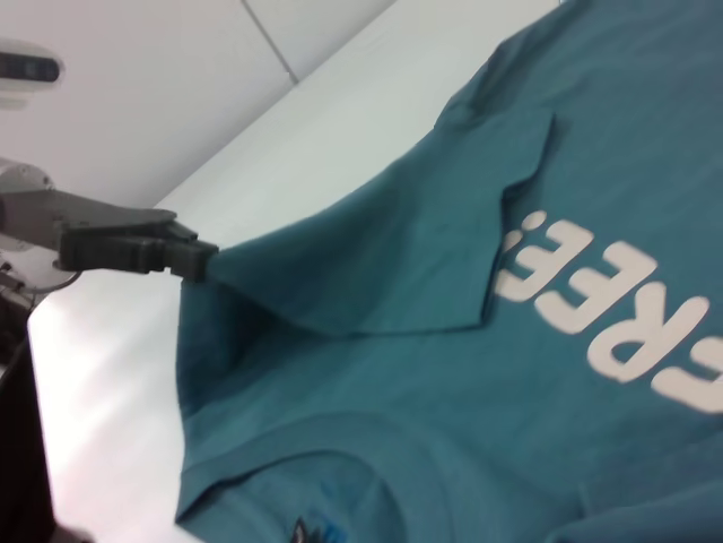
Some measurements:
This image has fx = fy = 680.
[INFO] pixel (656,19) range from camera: 464 millimetres
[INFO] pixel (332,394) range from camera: 370 millimetres
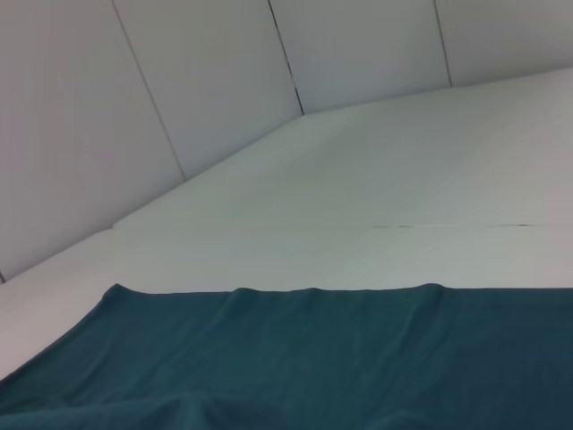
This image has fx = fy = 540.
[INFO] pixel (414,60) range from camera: 1114 millimetres
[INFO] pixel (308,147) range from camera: 1030 millimetres
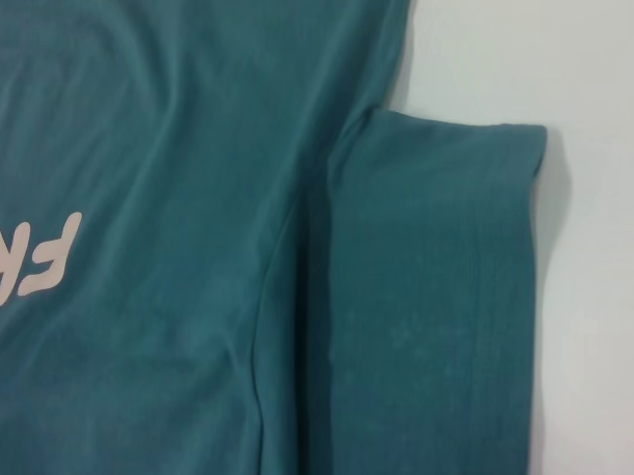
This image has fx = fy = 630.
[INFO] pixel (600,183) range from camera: 238 millimetres
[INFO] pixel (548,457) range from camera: 206 millimetres
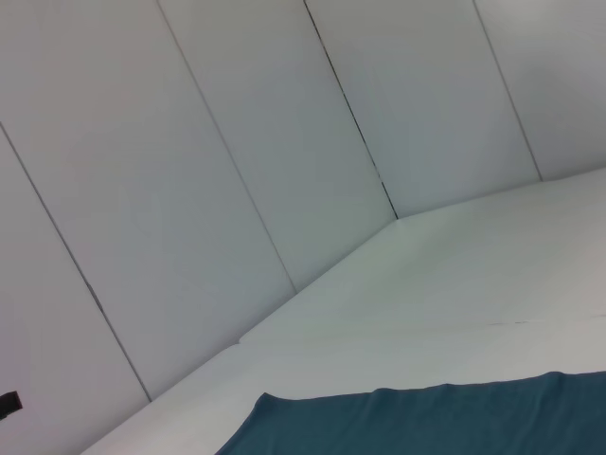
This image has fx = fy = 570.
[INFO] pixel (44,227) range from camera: 923 millimetres
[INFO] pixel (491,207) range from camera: 1186 millimetres
